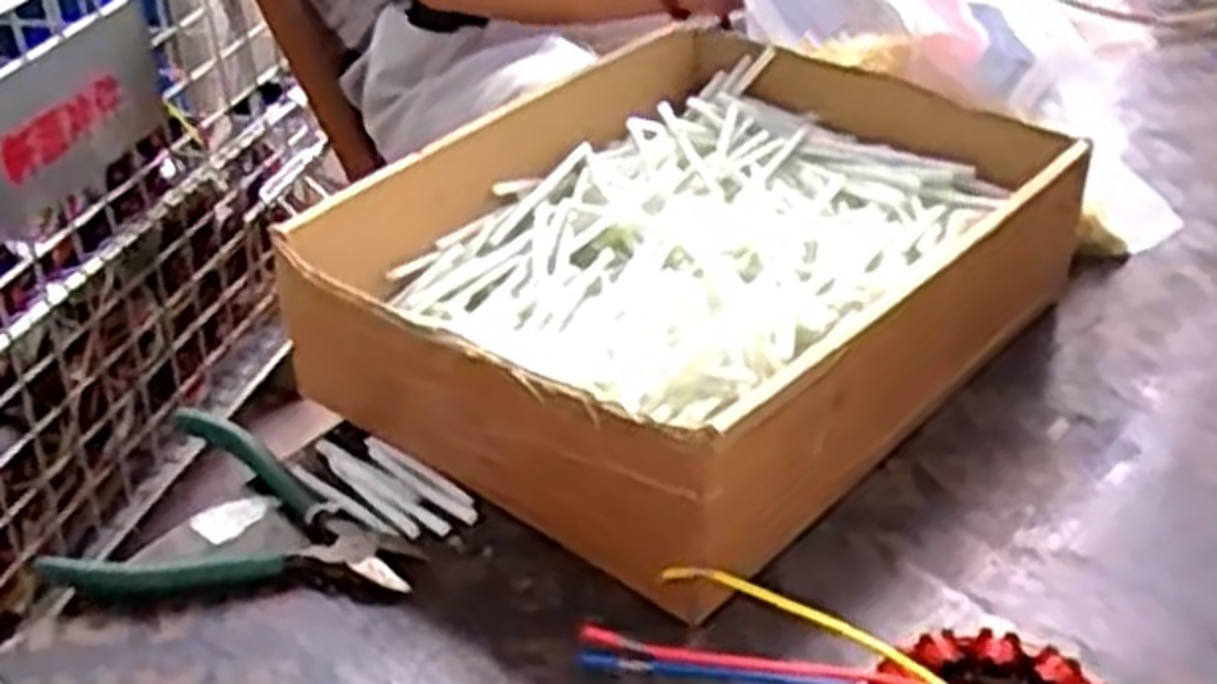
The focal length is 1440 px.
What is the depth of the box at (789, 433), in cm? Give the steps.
Opposite edges: (297, 377), (1088, 149)
True span ≈ 39.0 cm
Span in pixels = √((1088 − 297)² + (377 − 149)²) = 823 px
Depth = focal length × true span ÷ span in pixels = 1440 × 39.0 ÷ 823 = 68.2 cm
